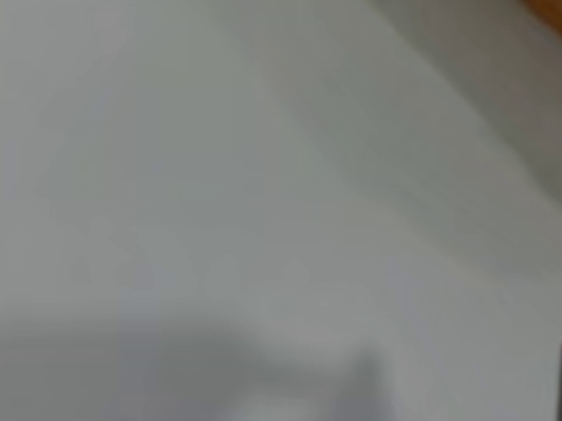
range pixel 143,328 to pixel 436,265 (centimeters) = 9
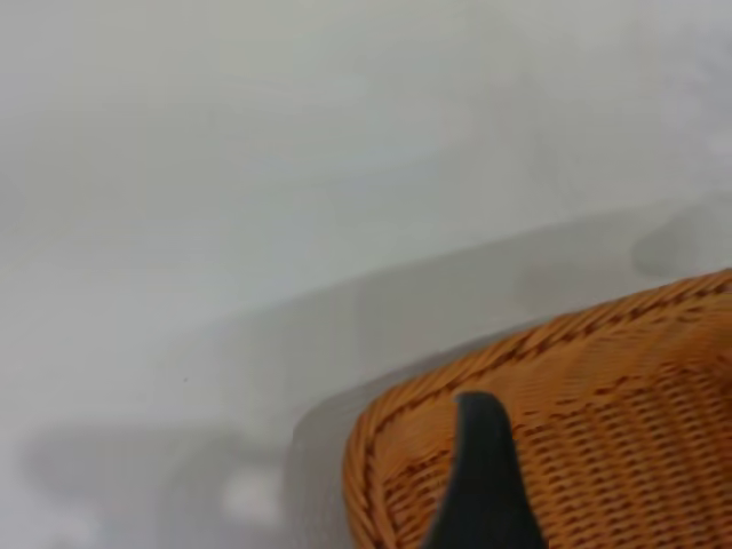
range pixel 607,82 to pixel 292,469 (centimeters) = 32
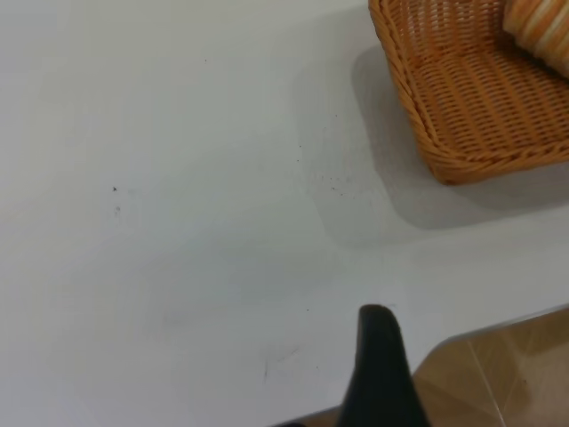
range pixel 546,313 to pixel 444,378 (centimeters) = 101
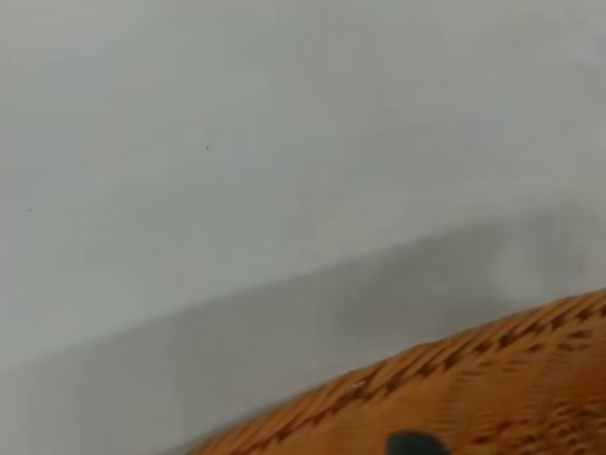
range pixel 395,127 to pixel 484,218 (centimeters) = 7
